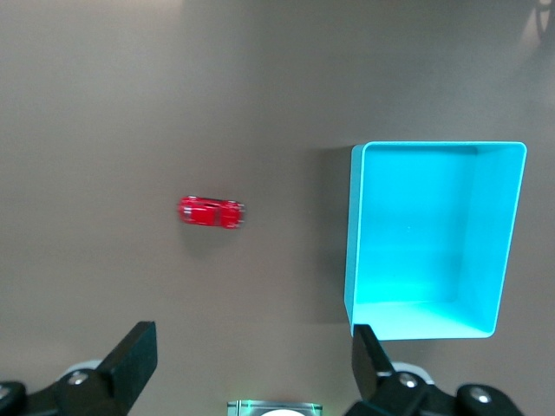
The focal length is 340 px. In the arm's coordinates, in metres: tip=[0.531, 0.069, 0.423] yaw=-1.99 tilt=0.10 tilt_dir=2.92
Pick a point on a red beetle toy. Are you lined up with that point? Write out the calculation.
Red beetle toy: pixel (201, 211)
Going straight down, the gripper lands at: (265, 191)
Error right in the image ≈ -0.105 m
Error up in the image ≈ -0.026 m
Image right, in the arm's axes = (cos(yaw), sin(yaw)) = (cos(-1.99), sin(-1.99)) = (-0.407, -0.913)
Image up, in the arm's axes = (-sin(yaw), cos(yaw)) = (0.913, -0.407)
Move = error right × image right + error up × image up = -0.105 × (-0.407, -0.913) + (-0.026) × (0.913, -0.407) = (0.019, 0.106) m
Target = tip + move = (0.531, 0.069) + (0.019, 0.106) = (0.550, 0.175) m
Distance to move = √(0.019² + 0.106²) = 0.108 m
Lined up (within 0.02 m)? 0.108 ≥ 0.02, so no
